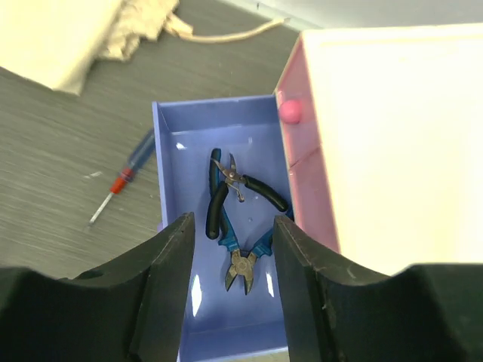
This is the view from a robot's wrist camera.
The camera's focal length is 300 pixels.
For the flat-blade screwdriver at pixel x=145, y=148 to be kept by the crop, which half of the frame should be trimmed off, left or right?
right

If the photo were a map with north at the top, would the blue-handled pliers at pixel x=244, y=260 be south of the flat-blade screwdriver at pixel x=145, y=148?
yes

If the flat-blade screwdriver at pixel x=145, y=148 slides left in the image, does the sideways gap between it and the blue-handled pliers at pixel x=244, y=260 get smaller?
no

